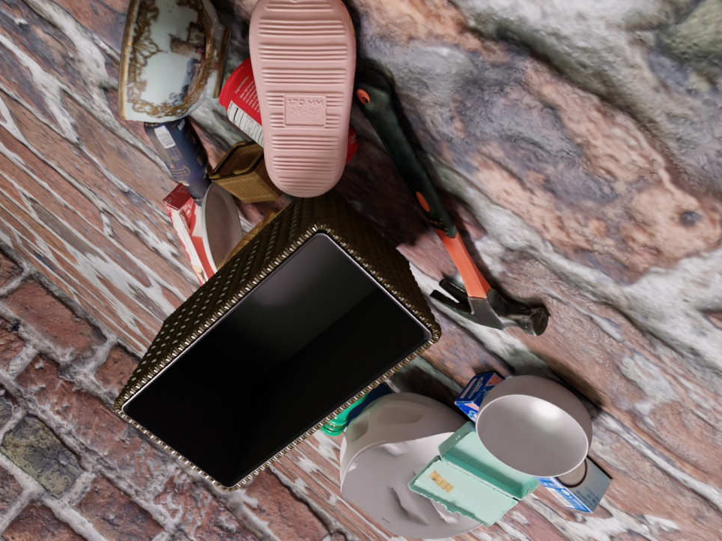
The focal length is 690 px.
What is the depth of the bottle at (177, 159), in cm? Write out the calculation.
Endpoints: (151, 123), (199, 204)
True size ≈ 13.7 cm
Apparent size = √((199 - 151)² + (204 - 123)²) = 94 px
Distance from the camera = focal length · true size / apparent size = 690 · 13.7 / 94 = 100.6 cm
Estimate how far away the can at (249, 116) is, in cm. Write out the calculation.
Endpoints: (227, 80), (348, 162)
True size ≈ 15.4 cm
Apparent size = √((348 - 227)² + (162 - 80)²) = 146 px
Distance from the camera = focal length · true size / apparent size = 690 · 15.4 / 146 = 72.8 cm
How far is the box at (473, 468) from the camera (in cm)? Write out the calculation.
Endpoints: (439, 444), (512, 507)
True size ≈ 14.3 cm
Apparent size = √((512 - 439)² + (507 - 444)²) = 96 px
Distance from the camera = focal length · true size / apparent size = 690 · 14.3 / 96 = 102.8 cm
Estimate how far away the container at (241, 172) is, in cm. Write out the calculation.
Endpoints: (224, 155), (281, 195)
True size ≈ 8.8 cm
Apparent size = √((281 - 224)² + (195 - 155)²) = 70 px
Distance from the camera = focal length · true size / apparent size = 690 · 8.8 / 70 = 86.7 cm
